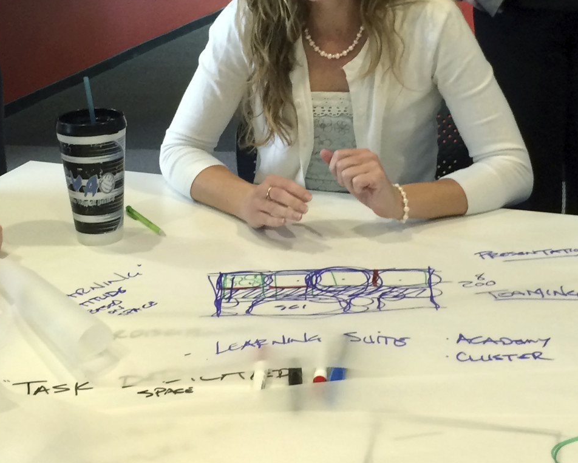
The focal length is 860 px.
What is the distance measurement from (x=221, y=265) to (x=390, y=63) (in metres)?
0.51

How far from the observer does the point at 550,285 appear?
0.98 metres

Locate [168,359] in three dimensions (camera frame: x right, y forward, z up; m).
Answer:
(-0.12, 0.86, -0.13)

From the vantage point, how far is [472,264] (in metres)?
1.05

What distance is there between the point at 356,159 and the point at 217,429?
49 cm

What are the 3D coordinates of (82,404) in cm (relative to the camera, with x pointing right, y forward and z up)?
(-18, 79, -15)

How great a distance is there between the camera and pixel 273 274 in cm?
105

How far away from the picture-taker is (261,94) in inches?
55.7

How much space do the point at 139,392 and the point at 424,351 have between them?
10.8 inches

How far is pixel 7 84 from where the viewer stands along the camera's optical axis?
14.0ft

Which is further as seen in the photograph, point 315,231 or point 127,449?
point 315,231

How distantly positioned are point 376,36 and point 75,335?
75 cm

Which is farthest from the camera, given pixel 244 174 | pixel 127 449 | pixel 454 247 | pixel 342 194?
pixel 244 174

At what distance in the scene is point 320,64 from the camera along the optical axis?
145cm

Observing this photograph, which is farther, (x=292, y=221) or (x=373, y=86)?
(x=373, y=86)

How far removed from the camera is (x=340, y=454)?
2.30ft

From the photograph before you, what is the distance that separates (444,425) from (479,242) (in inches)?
16.8

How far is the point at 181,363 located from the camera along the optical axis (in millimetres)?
853

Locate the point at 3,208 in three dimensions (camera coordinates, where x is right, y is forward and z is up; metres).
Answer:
(-0.41, 1.27, 0.03)

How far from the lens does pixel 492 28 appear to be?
6.10ft

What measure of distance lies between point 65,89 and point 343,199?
12.4ft

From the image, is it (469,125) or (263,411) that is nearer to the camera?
(263,411)

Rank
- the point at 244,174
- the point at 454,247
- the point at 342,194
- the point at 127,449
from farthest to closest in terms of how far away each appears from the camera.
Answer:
the point at 244,174
the point at 342,194
the point at 454,247
the point at 127,449
